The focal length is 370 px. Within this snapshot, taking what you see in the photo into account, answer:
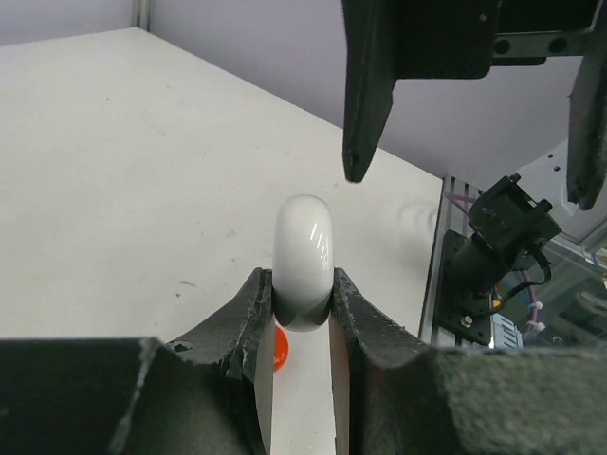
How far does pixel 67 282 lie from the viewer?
0.32m

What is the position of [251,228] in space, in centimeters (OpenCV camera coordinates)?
(-6.2, -0.3, 44.1)

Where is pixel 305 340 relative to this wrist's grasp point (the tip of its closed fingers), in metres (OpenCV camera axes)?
(0.002, 0.086, 0.203)

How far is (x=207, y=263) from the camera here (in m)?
0.38

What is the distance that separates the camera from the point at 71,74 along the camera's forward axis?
55.6 centimetres

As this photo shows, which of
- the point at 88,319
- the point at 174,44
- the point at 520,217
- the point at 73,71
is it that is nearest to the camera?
the point at 88,319

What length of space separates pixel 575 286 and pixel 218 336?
0.74m

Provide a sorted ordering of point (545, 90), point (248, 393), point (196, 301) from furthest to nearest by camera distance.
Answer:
point (545, 90) > point (196, 301) > point (248, 393)

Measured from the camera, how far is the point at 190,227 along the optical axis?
16.16 inches

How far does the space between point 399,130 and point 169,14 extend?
0.54 m

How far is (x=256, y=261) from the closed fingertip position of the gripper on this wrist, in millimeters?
262

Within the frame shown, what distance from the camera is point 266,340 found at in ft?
0.29

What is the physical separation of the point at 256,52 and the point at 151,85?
0.24 metres

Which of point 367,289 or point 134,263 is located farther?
point 367,289

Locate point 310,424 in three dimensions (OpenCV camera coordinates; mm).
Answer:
(5, 155, 297)

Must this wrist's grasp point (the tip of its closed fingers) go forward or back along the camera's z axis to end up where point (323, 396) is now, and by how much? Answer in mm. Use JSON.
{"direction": "forward", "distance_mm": 169}

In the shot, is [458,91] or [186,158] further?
[458,91]

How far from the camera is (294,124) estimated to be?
0.68 metres

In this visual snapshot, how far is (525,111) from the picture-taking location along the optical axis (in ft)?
2.12

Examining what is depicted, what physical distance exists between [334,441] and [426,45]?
28.3 cm

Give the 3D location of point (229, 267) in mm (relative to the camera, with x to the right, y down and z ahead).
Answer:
(-78, 38, 387)

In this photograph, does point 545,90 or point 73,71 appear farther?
point 545,90

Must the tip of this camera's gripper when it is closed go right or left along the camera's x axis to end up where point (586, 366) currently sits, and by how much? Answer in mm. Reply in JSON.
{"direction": "right", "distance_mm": 25}

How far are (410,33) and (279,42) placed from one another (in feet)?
2.10

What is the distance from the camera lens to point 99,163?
1.432 feet

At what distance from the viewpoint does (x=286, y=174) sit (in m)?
0.55

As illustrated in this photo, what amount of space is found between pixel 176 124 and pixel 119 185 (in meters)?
0.17
